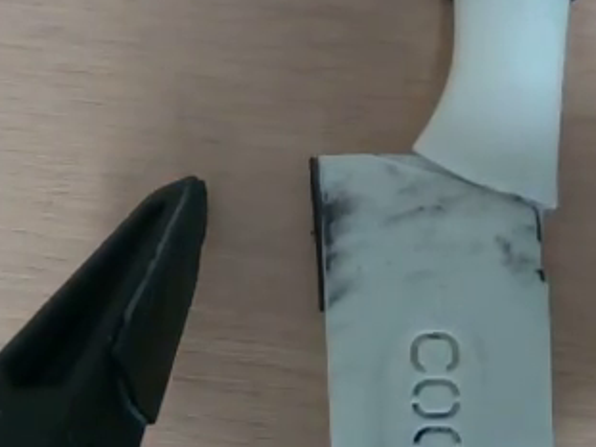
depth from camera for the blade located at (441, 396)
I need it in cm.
It's 11.9 cm away.

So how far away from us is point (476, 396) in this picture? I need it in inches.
About 4.7 in.

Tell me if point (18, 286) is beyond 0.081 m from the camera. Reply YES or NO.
YES

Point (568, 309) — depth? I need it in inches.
5.1 in from the camera.

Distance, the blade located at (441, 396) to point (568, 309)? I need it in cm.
Looks like 3.6 cm.

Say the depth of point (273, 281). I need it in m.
Its depth is about 0.140 m.

